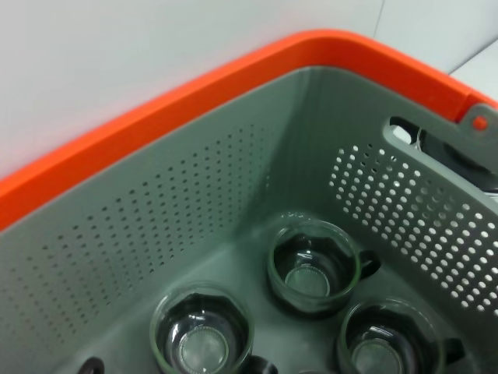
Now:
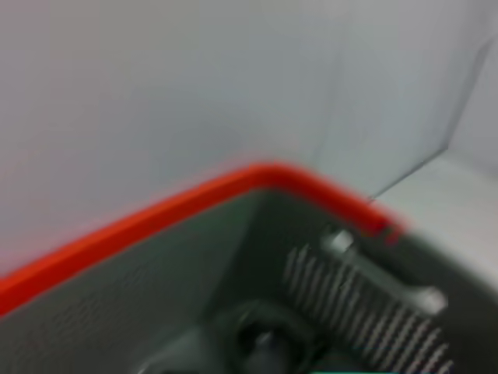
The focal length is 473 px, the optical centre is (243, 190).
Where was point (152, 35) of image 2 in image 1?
out of view
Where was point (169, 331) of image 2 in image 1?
[198, 248]
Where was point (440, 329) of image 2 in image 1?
out of view
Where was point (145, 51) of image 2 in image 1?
out of view
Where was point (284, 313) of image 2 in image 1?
[329, 224]
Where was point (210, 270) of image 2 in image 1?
[242, 178]
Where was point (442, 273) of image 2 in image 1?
out of view
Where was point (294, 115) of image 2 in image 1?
out of view
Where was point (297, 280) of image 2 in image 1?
[346, 186]
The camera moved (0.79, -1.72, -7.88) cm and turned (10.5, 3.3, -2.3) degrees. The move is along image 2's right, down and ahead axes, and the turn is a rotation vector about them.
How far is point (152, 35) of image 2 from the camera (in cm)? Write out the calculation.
In image 1: out of view, so can't triangulate
Depth ≈ 29.5 cm
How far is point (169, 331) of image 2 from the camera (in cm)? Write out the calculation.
In image 1: (198, 248)
Lens distortion: small
With the camera's turn undone = (198, 248) rotated by (-10.5, -3.3, 2.3) degrees = (164, 337)
Shift in y = 337 − 331 = 6 px, too small to triangulate
Depth ≈ 47.0 cm
